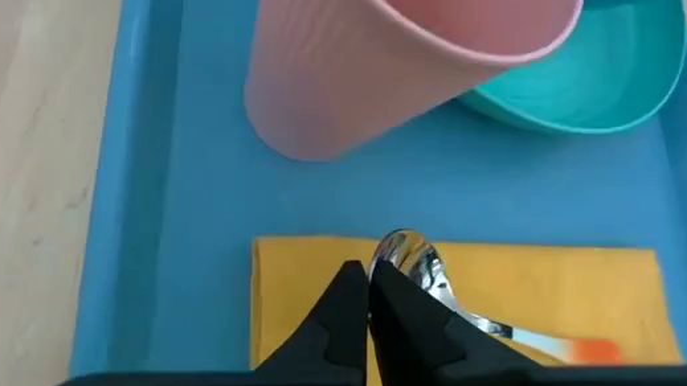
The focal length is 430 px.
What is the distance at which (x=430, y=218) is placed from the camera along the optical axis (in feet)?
0.659

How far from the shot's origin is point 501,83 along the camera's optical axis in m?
0.233

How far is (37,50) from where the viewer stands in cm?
15.3

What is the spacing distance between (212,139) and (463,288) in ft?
0.406

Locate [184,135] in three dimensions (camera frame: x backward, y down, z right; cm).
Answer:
(-16.4, -2.2, -6.2)

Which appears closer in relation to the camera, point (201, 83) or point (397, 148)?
point (201, 83)

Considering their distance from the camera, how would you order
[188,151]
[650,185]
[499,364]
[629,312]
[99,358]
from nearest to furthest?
[499,364] < [99,358] < [188,151] < [629,312] < [650,185]

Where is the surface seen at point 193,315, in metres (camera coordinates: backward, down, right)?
(-0.149, 0.044, -0.053)

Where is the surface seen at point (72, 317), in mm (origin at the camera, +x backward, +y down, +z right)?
(-136, 41, -90)

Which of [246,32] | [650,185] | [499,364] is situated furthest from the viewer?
[650,185]

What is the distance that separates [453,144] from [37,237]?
181 millimetres

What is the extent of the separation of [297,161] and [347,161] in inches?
0.92

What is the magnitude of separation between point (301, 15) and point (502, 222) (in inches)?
6.25

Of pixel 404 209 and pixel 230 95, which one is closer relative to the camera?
pixel 230 95

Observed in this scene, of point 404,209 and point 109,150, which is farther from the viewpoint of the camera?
point 404,209

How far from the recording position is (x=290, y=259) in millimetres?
157

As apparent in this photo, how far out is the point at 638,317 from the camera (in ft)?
0.738

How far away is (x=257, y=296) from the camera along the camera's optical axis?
15.0 centimetres

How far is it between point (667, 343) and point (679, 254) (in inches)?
2.50

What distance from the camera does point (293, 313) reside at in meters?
0.151

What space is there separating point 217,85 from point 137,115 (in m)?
0.036

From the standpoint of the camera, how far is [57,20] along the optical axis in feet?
0.520

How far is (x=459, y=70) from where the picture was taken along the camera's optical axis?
0.092m
